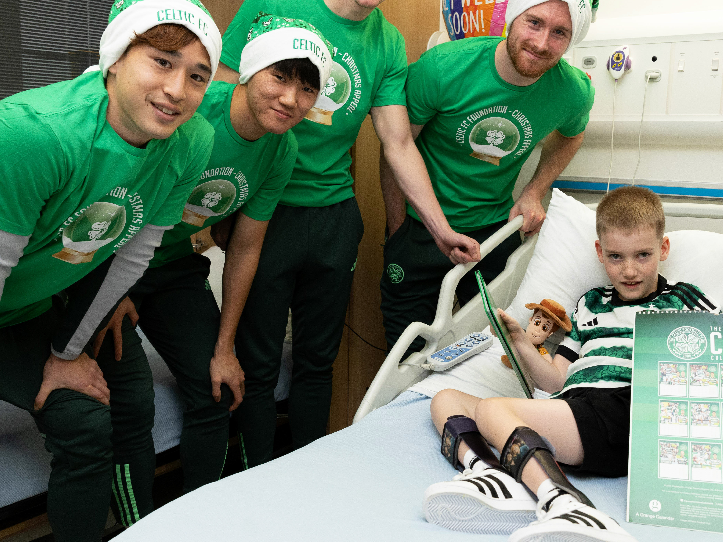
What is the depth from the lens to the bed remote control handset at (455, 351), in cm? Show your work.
Edge pixels: (428, 367), (490, 335)
Physical size across the line of sight ≈ 18.9 cm
Apparent size = √((490 - 428)² + (367 - 335)²) = 70 px
Focal length ≈ 740 px
Distance = focal length × physical size / apparent size = 740 × 18.9 / 70 = 199.8 cm
